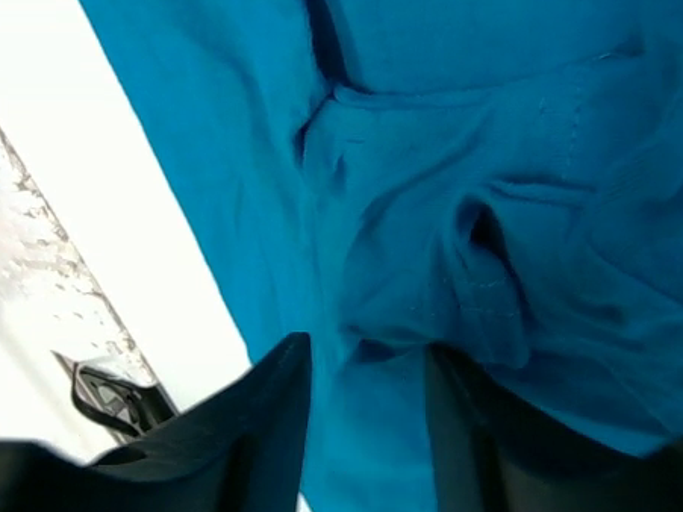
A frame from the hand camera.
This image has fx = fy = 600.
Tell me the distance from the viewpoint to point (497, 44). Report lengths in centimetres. 9.9 centimetres.
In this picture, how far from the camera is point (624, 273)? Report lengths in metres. Close to 0.097 metres.
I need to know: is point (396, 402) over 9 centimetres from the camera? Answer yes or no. Yes
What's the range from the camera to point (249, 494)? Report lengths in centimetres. Roughly 7.9 centimetres from the viewpoint.
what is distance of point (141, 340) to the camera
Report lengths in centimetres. I'd estimate 28.5 centimetres.
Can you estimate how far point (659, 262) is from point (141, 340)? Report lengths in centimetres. Around 24.3 centimetres, point to point.
